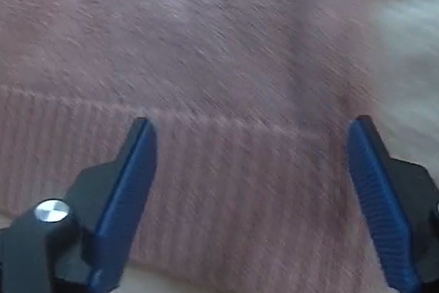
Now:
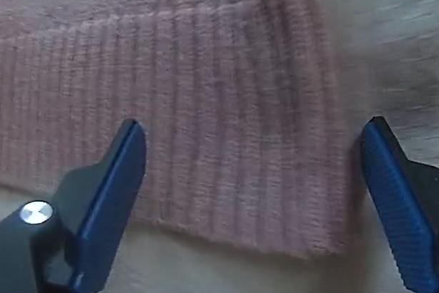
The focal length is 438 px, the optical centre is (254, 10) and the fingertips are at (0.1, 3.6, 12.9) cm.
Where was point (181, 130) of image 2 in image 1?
[243, 218]
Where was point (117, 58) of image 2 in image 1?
[188, 150]
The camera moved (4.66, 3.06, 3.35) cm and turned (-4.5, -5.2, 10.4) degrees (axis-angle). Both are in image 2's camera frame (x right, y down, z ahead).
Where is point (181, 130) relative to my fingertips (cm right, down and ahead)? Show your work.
In image 1: (243, 218)
Lens distortion: significant, but it mostly cancels in the depth
Corrected for the turn = (243, 218) rotated by (4.5, 5.2, -10.4) degrees = (316, 174)
Shift in x = 316 - 181 = 135 px
Pixels from centre = 316 - 254 = 62 px
Depth = (focal length · move right - pixels from centre · move ahead) / shift = (438 · 4.66 - 62 · 3.35) / 135 = (2041.08 - 207.7) / 135 = 1833.38 / 135 = 13.6 cm
Right of the camera ≈ -2.4 cm
Down from the camera ≈ 3.9 cm
From the fingertips = (right, down, depth) - fingertips = (-2.4, 3.9, 13.6) - (0.1, 3.6, 12.9) = (-2.5, 0.3, 0.7) cm
Would the fingertips close on that exact spot? maybe
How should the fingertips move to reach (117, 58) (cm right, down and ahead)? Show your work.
In image 1: (188, 150)
Lens distortion: small
Corrected for the turn = (188, 150) rotated by (4.5, 5.2, -10.4) degrees = (251, 118)
Shift in x = 251 - 117 = 134 px
Pixels from centre = 251 - 254 = -3 px
Depth = (focal length · move right - pixels from centre · move ahead) / shift = (438 · 4.66 - (-3) · 3.35) / 134 = (2041.08 - (-10.05)) / 134 = 2051.13 / 134 = 15.3 cm
Right of the camera ≈ -5.0 cm
Down from the camera ≈ 1.7 cm
From the fingertips = (right, down, depth) - fingertips = (-5.0, 1.7, 15.3) - (0.1, 3.6, 12.9) = (-5.1, -1.9, 2.4) cm
Would the fingertips close on that exact spot? no
